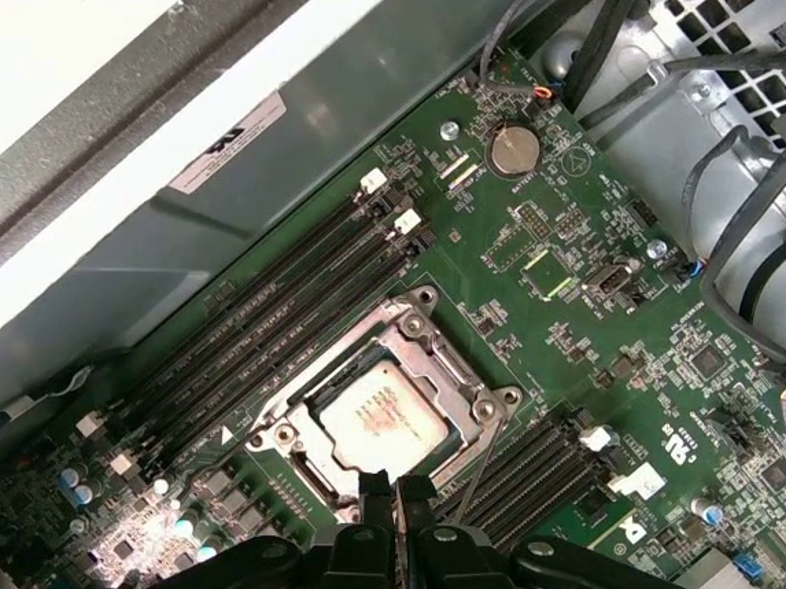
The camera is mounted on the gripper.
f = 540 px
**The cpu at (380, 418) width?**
It measures about 4.3 centimetres.

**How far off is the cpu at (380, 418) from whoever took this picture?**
Somewhere near 22.1 centimetres.

